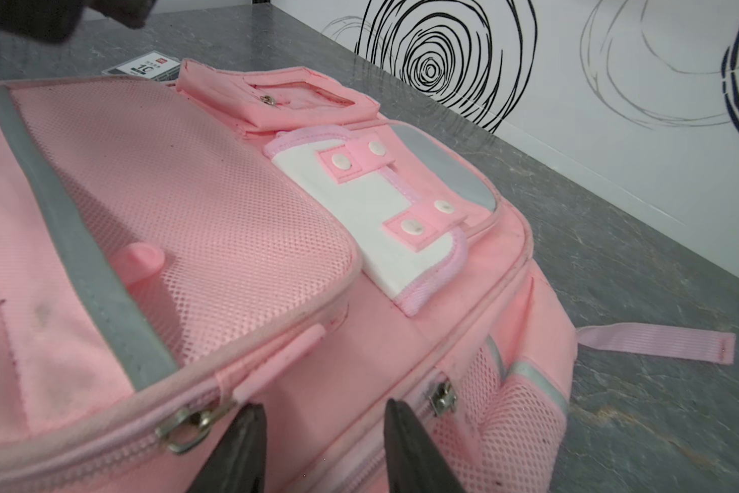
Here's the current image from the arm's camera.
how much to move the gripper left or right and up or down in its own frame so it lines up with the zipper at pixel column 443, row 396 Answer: right: 4.9 centimetres; down: 2.8 centimetres
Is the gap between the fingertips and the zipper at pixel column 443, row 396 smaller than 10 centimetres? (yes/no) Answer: yes
